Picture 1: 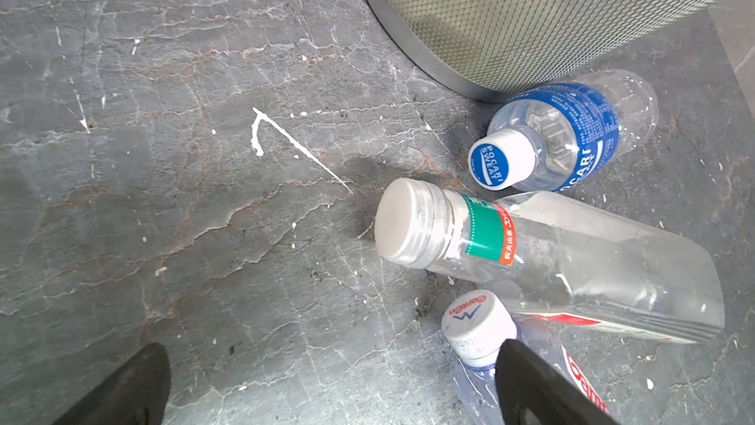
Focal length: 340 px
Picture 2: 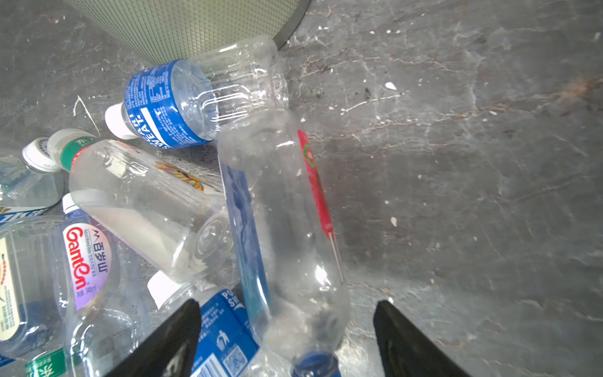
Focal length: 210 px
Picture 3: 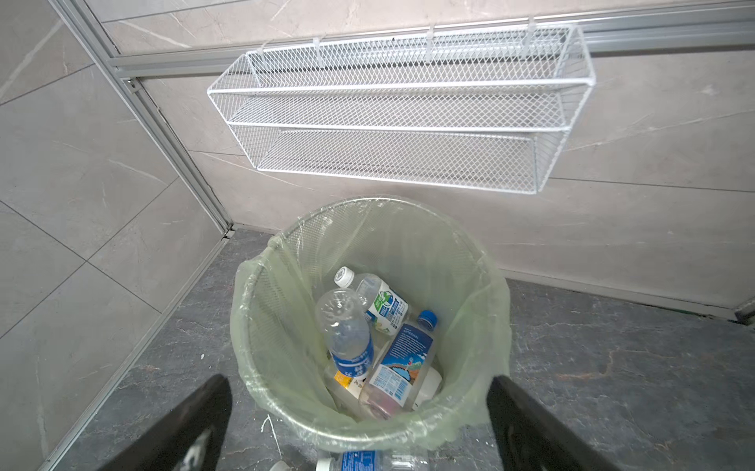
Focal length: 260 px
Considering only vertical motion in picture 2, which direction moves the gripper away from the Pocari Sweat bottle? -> down
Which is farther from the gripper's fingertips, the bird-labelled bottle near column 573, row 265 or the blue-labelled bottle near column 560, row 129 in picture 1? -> blue-labelled bottle
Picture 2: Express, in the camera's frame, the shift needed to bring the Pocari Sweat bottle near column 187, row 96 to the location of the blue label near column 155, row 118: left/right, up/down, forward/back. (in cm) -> left: 2.7, then down: 1.3, then forward: 0.7
